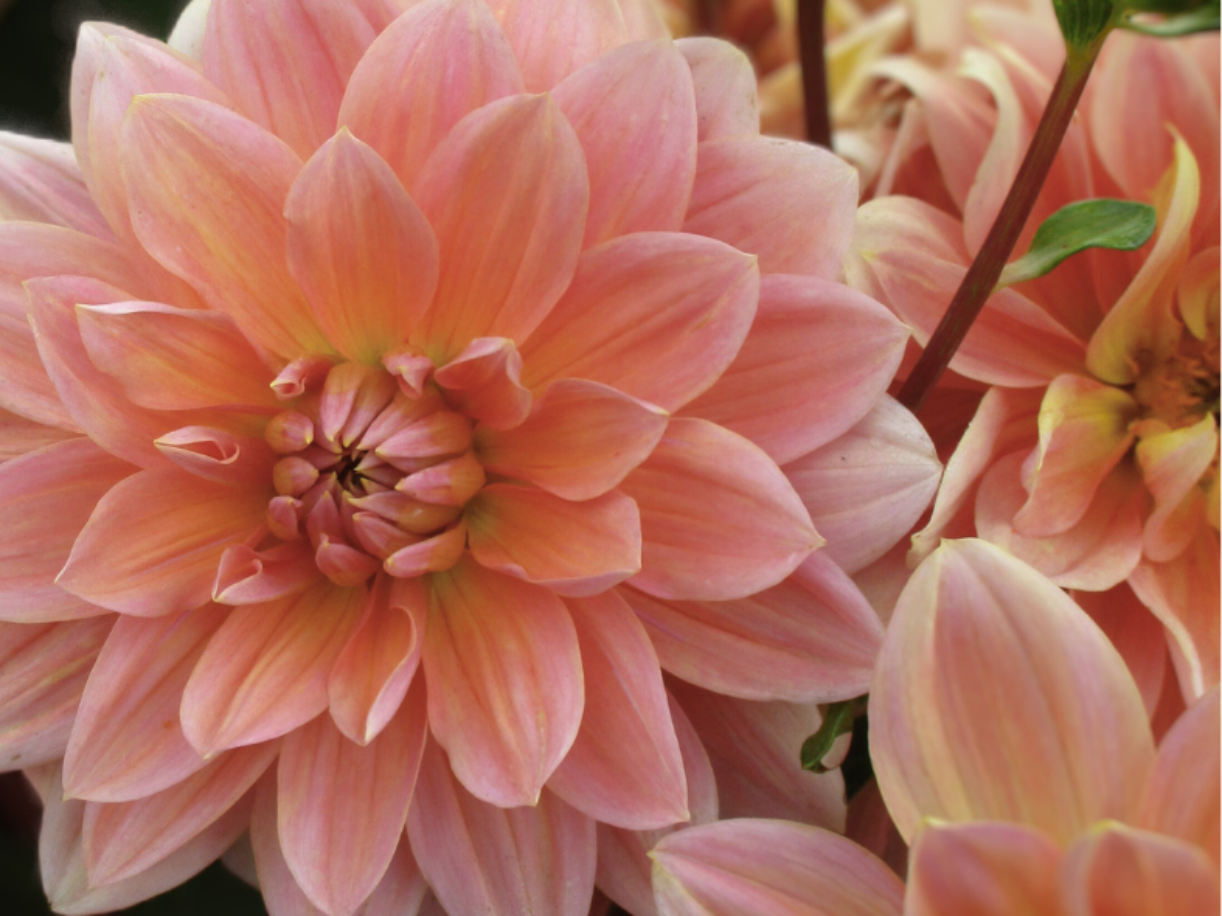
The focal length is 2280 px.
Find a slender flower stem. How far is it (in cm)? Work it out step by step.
Pixel: (1003, 227)
Opposite edges: (913, 410), (1103, 31)
Size in pixels = sqrt((1103 - 913)^2 + (410 - 31)^2) = 424 px
True size: about 4.3 cm
Distance = focal length * true size / size in pixels = 2280 * 4.3 / 424 = 23.1 cm
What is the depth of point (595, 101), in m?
0.226
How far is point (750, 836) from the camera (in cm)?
22.2
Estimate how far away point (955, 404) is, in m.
0.246
